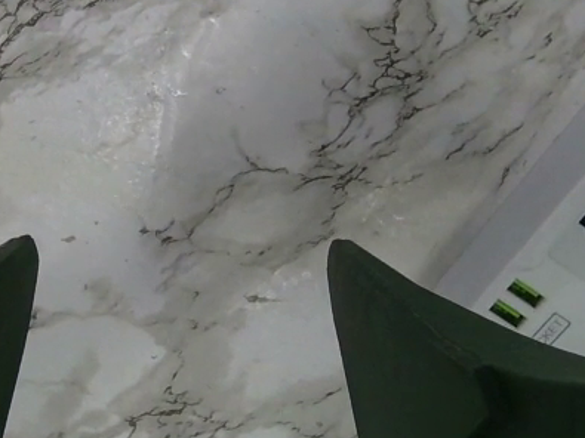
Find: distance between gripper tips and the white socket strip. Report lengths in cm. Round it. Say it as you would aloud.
Fourteen centimetres.
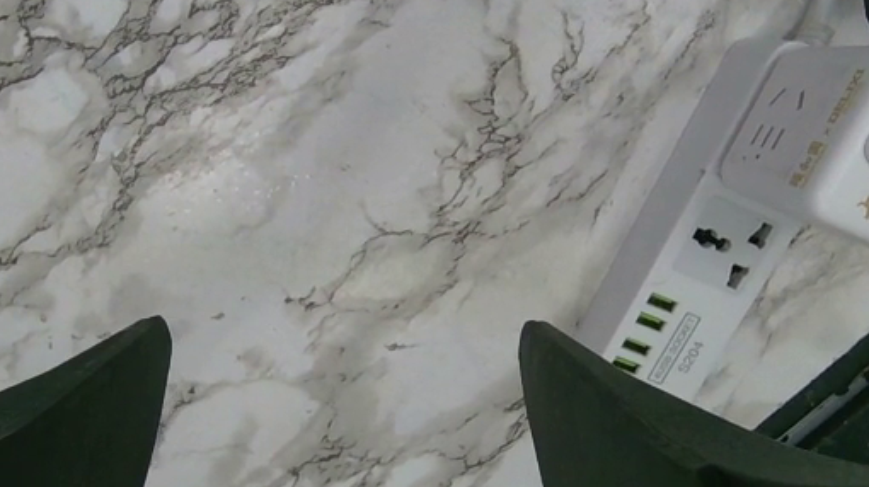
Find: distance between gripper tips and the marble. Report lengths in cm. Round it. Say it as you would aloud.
Fifteen centimetres.
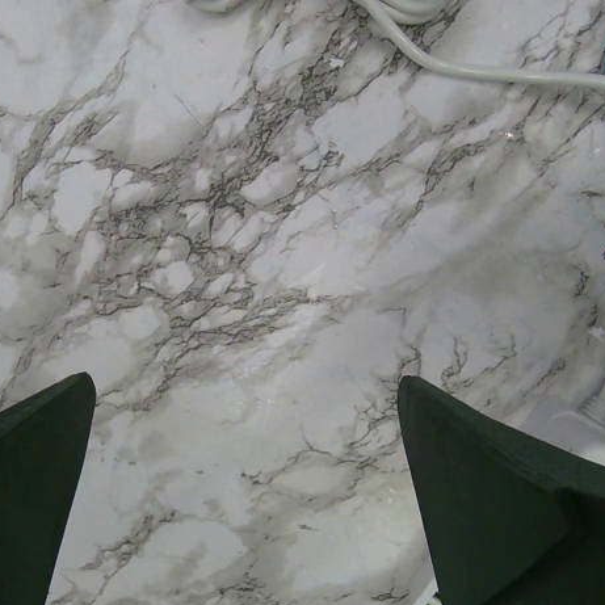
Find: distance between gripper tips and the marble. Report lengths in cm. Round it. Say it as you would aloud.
Twenty-one centimetres.
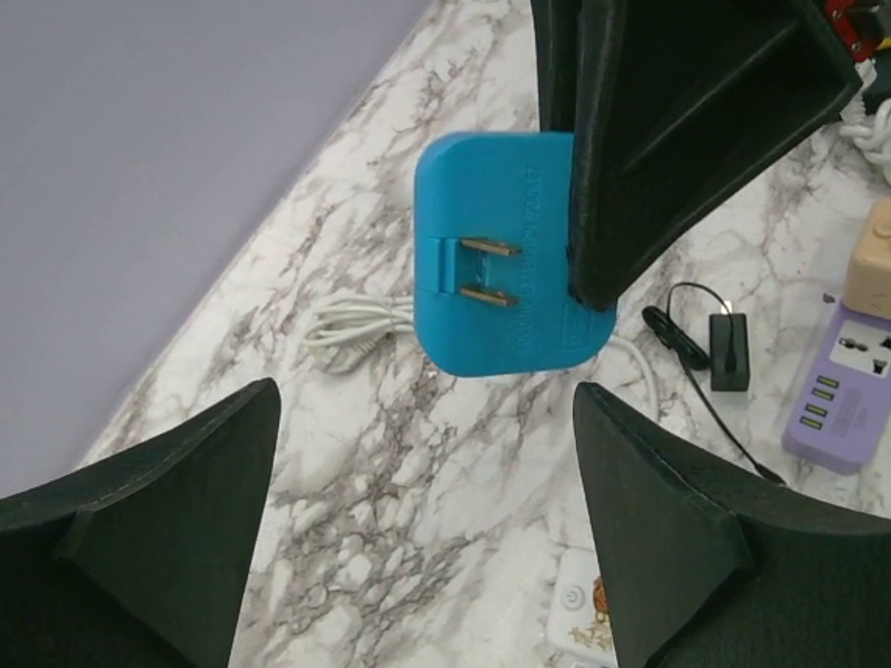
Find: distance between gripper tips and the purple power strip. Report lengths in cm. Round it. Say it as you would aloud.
Thirty-six centimetres.
